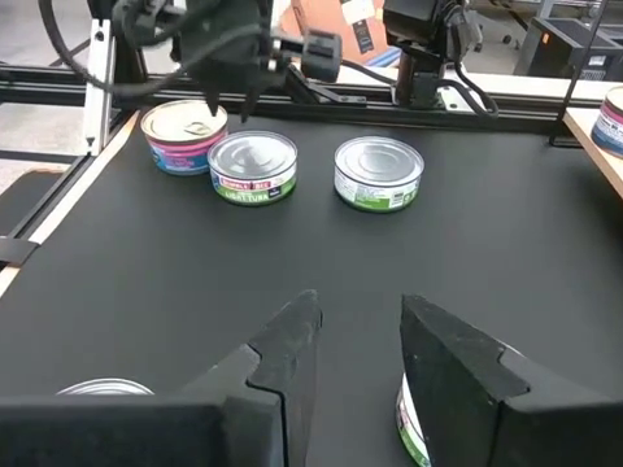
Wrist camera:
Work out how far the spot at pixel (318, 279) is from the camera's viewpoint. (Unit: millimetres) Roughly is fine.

336

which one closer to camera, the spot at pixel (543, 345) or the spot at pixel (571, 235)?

spot at pixel (543, 345)

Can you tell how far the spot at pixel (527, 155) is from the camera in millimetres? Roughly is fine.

478

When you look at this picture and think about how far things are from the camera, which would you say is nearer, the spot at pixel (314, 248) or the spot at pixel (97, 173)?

spot at pixel (314, 248)

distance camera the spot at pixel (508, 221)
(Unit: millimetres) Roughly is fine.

392

